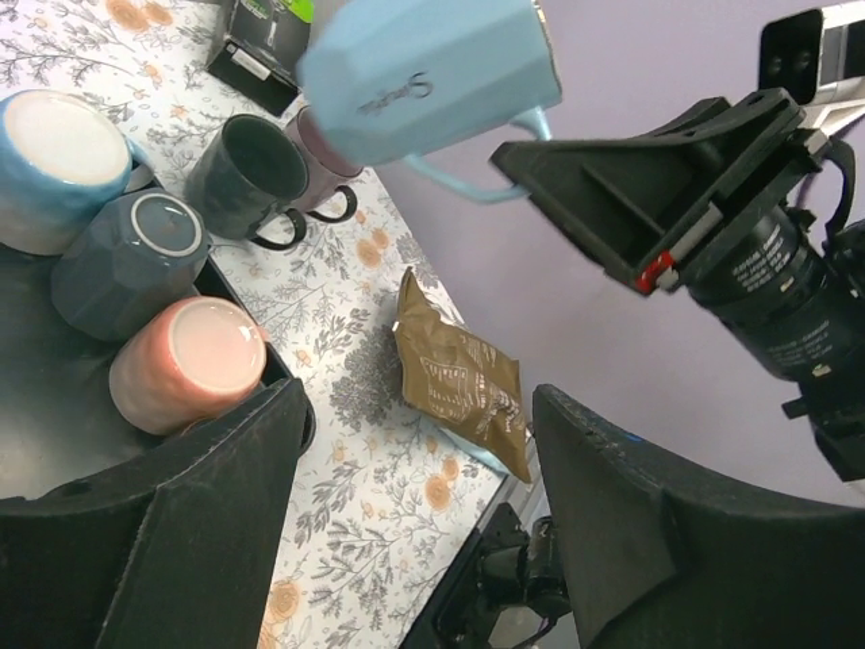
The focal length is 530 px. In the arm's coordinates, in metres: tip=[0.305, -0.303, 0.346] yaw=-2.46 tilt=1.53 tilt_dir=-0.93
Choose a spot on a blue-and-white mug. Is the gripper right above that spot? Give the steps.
Blue-and-white mug: at (61, 169)
Spot straight below the gripper: (56, 568)
Error right in the image ≈ -0.105 m
Error up in the image ≈ 0.209 m
Image right, in the arm's axes = (cos(yaw), sin(yaw)) = (cos(-2.46), sin(-2.46)) = (-0.777, -0.630)
Image up, in the arm's axes = (-sin(yaw), cos(yaw)) = (0.630, -0.777)
Move = error right × image right + error up × image up = -0.105 × (-0.777, -0.630) + 0.209 × (0.630, -0.777) = (0.213, -0.096) m
New position = tip + move = (0.305, -0.303) + (0.213, -0.096) = (0.518, -0.399) m
Distance to move = √(0.213² + (-0.096)²) = 0.234 m
Lined up (within 0.02 m)? 0.234 ≥ 0.02, so no
